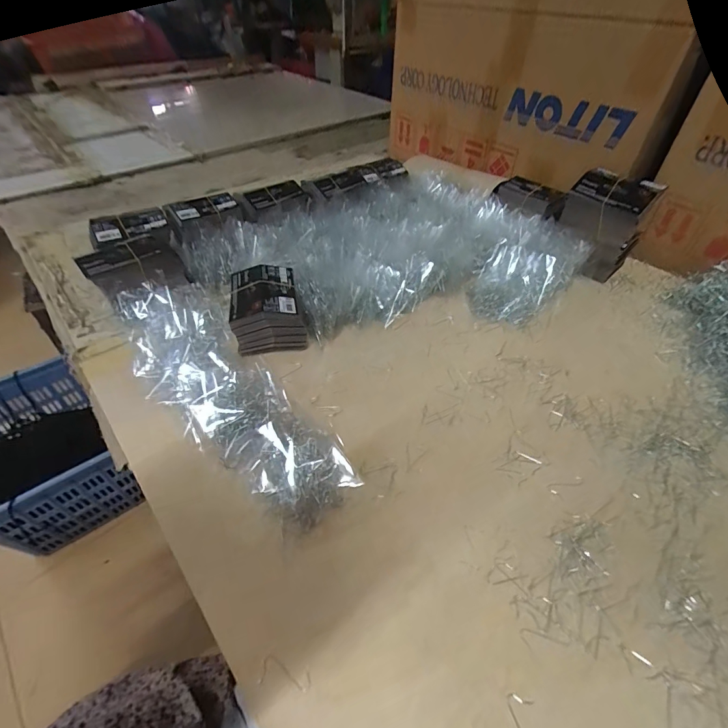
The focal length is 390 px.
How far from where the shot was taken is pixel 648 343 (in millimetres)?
511

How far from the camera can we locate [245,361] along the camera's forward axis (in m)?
0.467

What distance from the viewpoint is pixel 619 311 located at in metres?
0.558

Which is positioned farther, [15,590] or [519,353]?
[15,590]

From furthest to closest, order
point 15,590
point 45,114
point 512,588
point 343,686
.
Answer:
1. point 45,114
2. point 15,590
3. point 512,588
4. point 343,686

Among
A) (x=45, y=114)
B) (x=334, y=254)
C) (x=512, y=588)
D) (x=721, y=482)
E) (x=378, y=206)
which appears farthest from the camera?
(x=45, y=114)

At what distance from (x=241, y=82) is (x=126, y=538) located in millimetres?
1380

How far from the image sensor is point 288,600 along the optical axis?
29.3 cm

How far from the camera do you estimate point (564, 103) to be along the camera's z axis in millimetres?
633

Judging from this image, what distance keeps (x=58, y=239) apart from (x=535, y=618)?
0.842m

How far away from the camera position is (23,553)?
36.48 inches

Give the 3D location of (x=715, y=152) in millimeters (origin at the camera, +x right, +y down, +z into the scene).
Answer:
(478, -287, 533)

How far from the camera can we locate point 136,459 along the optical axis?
37.6 centimetres

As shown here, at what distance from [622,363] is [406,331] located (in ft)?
0.871

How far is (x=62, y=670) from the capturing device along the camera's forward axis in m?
0.840

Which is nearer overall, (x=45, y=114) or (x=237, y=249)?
(x=237, y=249)

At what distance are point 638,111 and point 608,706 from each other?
0.712 meters

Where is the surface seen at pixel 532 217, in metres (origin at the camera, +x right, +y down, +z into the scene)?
(0.272, -0.235, 0.631)

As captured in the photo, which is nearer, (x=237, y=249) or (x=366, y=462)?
(x=366, y=462)

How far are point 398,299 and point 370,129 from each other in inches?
31.10

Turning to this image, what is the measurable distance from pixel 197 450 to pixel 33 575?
0.918 meters

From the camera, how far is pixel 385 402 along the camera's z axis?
1.404 feet

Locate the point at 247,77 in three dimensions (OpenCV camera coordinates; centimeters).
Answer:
(-37.9, -93.5, 127.8)
